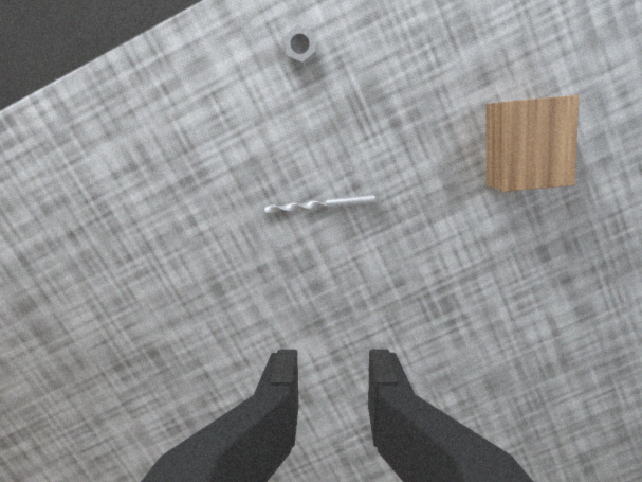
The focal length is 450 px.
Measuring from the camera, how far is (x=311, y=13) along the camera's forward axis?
0.962 ft

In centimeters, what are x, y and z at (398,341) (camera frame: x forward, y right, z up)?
(35.0, 6.0, -7.8)

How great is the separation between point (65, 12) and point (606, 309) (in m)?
1.083

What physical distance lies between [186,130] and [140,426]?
0.783 feet

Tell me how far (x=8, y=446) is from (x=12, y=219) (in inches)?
7.53

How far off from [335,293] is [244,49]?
0.596 feet

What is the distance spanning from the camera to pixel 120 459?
1.231ft

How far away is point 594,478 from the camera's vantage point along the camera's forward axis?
15.04 inches

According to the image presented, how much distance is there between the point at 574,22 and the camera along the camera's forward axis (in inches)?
11.61

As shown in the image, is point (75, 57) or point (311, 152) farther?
point (75, 57)

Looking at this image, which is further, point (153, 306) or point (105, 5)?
point (105, 5)

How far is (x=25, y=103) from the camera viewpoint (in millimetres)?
306

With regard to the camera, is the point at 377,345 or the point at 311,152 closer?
the point at 311,152

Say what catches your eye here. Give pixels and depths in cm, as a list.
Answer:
- nut (295, 34): 28.7 cm
- block (531, 143): 28.0 cm

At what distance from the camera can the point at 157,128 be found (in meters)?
0.311

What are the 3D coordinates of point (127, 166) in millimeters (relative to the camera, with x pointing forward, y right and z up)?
(317, -135, 52)

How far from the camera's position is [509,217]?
1.071 ft

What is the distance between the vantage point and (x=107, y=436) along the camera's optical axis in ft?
1.214
